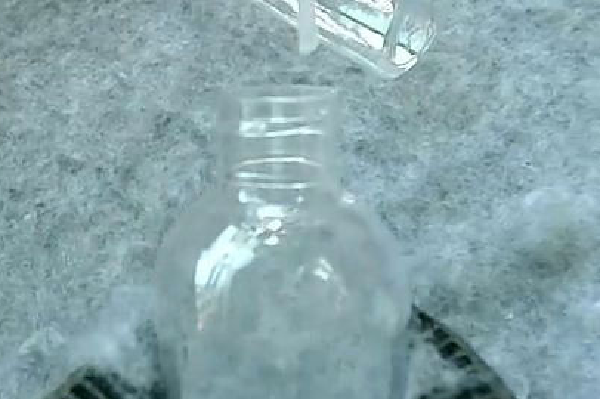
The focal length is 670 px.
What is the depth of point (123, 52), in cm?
25.1
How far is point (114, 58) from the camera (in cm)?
24.9
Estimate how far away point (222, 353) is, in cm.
9.6
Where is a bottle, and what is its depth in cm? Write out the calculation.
Location: (283, 303)
Endpoints: (158, 338), (401, 338)
Size in the image = 401 - 158 = 243 px
Actual size ~ 3.8 cm
Depth = focal length * actual size / size in the image = 670 * 3.8 / 243 = 10.5 cm
